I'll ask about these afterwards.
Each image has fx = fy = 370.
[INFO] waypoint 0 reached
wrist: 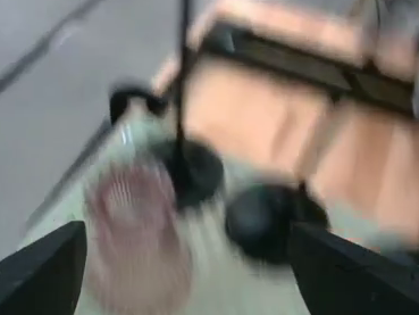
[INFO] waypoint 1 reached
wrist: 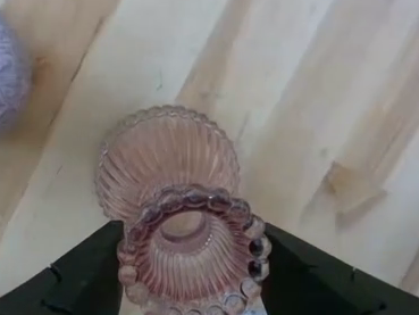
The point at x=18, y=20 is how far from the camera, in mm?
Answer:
about 153mm
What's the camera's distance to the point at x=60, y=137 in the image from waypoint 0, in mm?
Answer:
about 1479mm
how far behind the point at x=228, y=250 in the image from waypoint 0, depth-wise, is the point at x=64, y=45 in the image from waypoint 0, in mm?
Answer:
about 1592mm
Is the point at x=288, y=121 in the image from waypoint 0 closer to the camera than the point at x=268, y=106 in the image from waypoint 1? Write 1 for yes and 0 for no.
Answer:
0
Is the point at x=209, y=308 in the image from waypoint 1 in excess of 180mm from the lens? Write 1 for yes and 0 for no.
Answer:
0
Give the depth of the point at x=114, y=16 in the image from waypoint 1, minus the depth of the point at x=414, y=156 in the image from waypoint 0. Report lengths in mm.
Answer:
-318mm
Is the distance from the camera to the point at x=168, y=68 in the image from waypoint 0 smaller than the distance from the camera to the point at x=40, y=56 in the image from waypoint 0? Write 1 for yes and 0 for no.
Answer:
1
